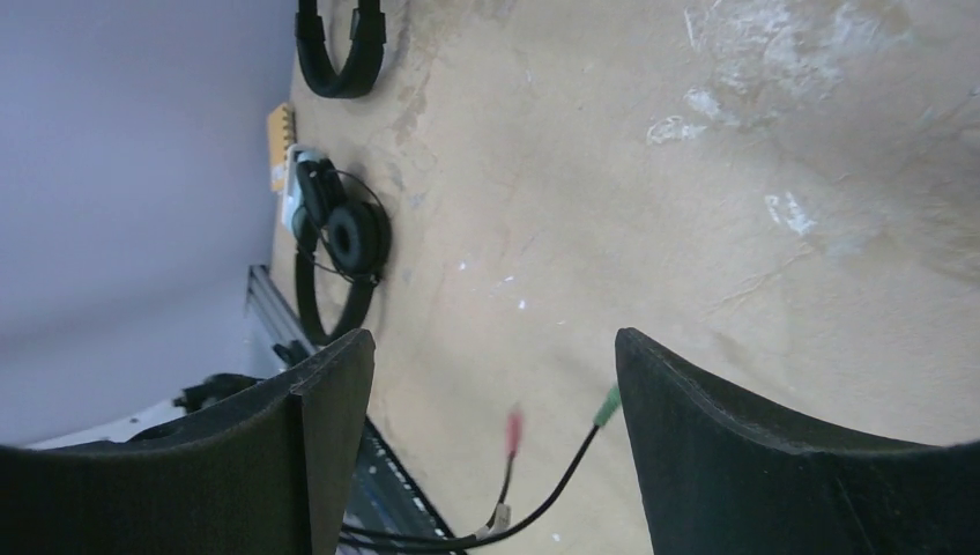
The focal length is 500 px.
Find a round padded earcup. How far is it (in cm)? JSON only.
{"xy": [351, 228], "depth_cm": 46.4}
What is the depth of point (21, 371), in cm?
66.7
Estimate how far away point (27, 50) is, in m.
0.528
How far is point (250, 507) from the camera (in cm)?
7.6
